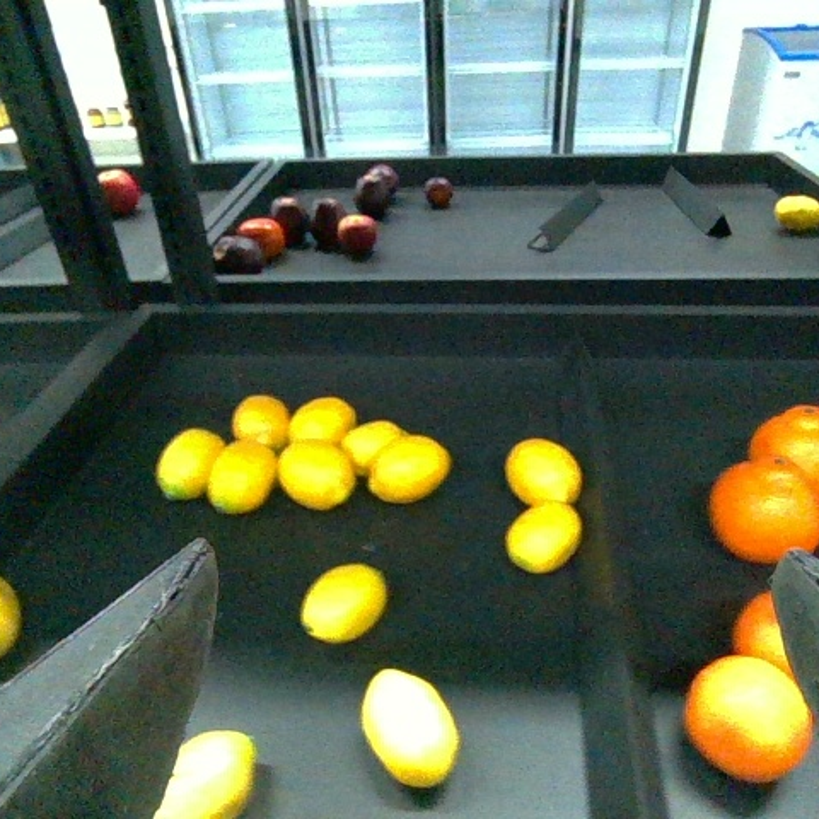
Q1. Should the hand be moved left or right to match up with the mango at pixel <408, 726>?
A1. The mango at pixel <408, 726>? left.

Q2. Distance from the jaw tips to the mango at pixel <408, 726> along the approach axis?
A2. Roughly 8.4 inches.

